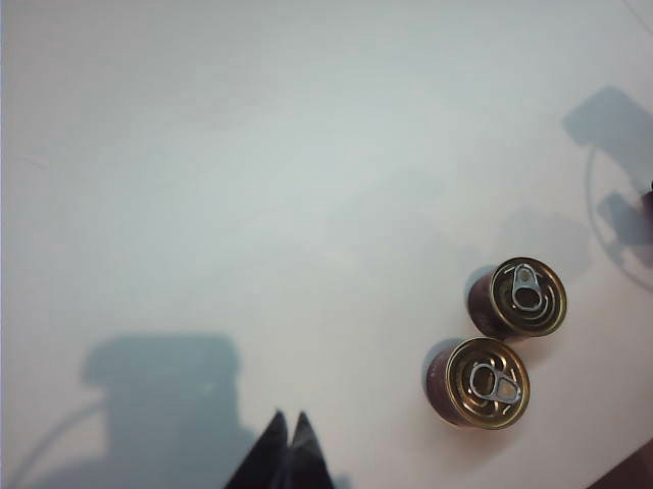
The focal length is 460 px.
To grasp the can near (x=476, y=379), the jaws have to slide right.
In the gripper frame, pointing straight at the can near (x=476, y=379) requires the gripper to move down.
